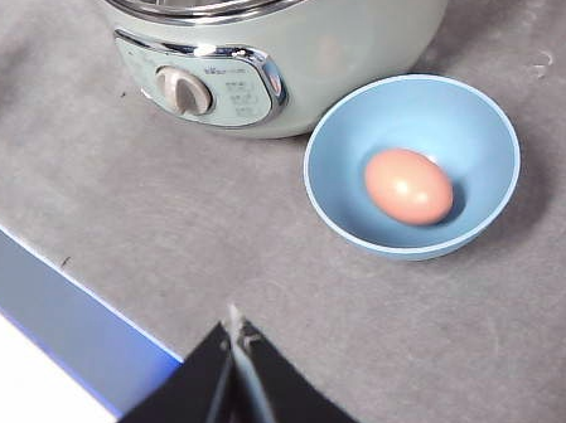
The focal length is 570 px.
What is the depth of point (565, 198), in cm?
34.9
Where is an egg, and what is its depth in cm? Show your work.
Pixel: (409, 188)
Edge pixels: (370, 158), (445, 214)
Apparent size = sqrt((445 - 370)^2 + (214 - 158)^2) = 94 px
Real size ≈ 5.8 cm
Distance from the camera = focal length * real size / apparent size = 570 * 5.8 / 94 = 35.2 cm
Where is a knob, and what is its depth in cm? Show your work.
Pixel: (188, 95)
Edge pixels: (171, 66), (199, 115)
Apparent size = sqrt((199 - 171)^2 + (115 - 66)^2) = 56 px
Real size ≈ 3.7 cm
Distance from the camera = focal length * real size / apparent size = 570 * 3.7 / 56 = 37.7 cm
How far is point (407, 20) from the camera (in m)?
0.351
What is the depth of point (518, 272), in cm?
33.8
